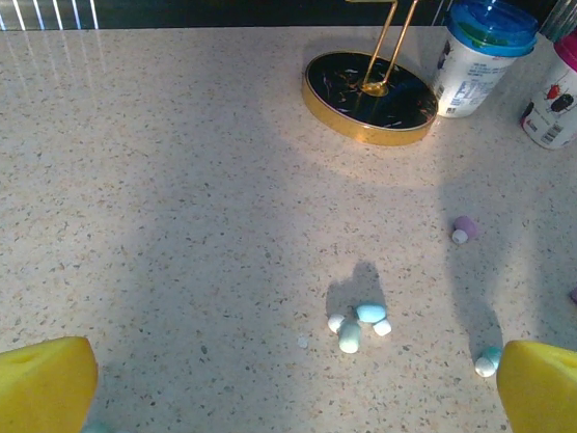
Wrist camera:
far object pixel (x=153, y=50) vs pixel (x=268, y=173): pixel (x=153, y=50)
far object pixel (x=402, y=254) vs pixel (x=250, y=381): pixel (x=402, y=254)
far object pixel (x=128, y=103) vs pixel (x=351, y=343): pixel (x=128, y=103)
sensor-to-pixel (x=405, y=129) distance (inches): 16
